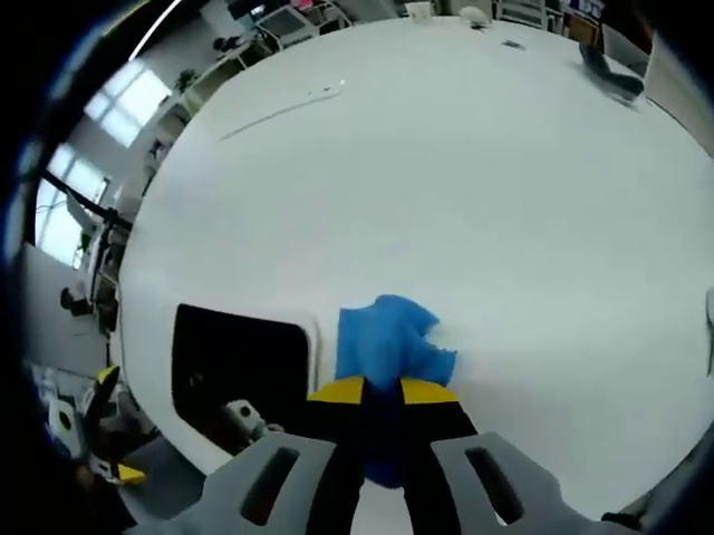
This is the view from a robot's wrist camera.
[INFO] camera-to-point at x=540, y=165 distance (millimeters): 174
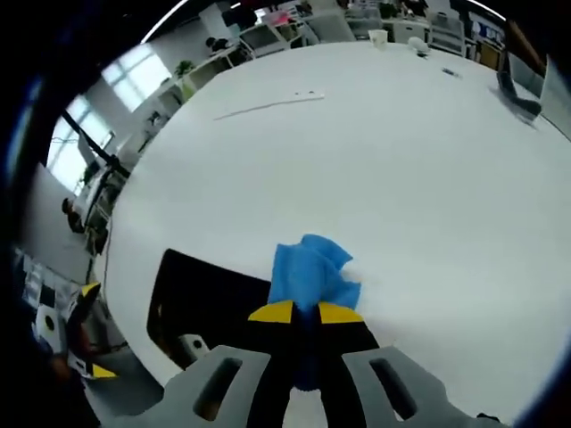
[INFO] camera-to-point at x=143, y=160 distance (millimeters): 526
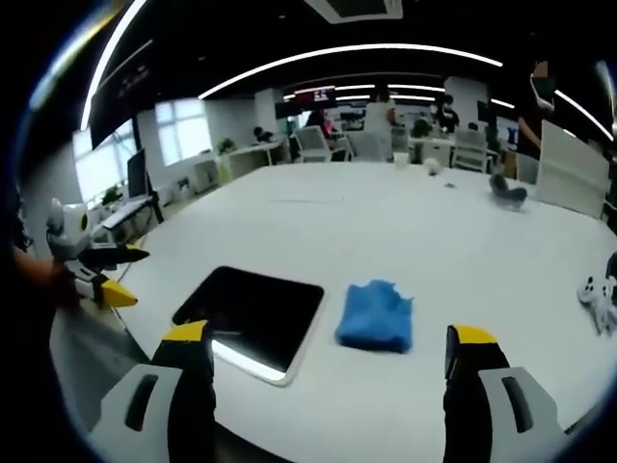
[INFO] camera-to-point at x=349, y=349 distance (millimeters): 215
